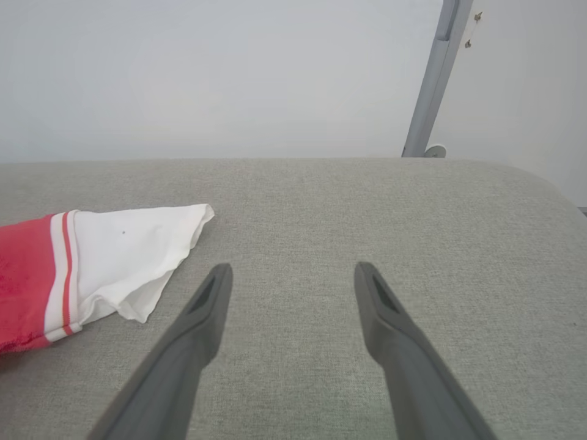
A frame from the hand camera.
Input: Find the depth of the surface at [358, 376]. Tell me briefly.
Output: Around 0.189 m.
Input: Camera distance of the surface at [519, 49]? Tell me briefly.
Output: I'd estimate 0.504 m.
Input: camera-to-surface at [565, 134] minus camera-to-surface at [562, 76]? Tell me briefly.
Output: Depth difference is 0.080 m.
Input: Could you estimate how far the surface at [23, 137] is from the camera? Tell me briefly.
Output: That's 0.513 m.
